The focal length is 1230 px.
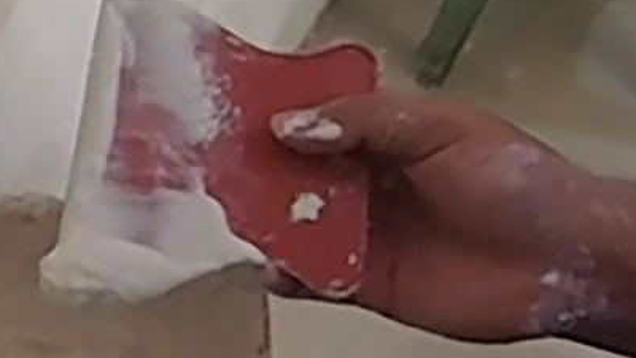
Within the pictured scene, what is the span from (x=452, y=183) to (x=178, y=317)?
142 mm

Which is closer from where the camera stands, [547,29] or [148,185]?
[148,185]

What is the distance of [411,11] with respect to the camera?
188.9 cm

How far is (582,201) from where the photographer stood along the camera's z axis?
43.0 centimetres

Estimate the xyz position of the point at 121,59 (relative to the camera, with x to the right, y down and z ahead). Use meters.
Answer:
(-0.073, -0.044, 0.455)

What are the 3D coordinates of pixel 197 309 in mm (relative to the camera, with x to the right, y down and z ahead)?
(-49, 53, 502)

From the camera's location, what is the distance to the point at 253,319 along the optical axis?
49.1 cm

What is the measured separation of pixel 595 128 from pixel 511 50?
0.17 metres

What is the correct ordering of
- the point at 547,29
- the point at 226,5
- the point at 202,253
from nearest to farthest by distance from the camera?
1. the point at 202,253
2. the point at 226,5
3. the point at 547,29

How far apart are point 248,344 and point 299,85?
0.354 feet

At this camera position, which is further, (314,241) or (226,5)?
(226,5)

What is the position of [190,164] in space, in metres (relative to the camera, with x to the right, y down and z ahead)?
(-0.046, -0.005, 0.438)

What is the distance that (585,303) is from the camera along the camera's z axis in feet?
1.43

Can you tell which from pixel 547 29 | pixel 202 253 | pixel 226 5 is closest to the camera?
pixel 202 253

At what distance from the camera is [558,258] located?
1.412ft

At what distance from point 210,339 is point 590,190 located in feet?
0.53

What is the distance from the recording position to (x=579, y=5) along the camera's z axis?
72.00 inches

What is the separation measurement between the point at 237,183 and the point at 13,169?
1.723 feet

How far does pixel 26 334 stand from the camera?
19.92 inches

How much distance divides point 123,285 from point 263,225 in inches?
2.10

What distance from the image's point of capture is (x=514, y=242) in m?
0.43

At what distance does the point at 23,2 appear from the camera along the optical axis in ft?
2.91

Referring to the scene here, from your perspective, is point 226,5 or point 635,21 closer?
point 226,5
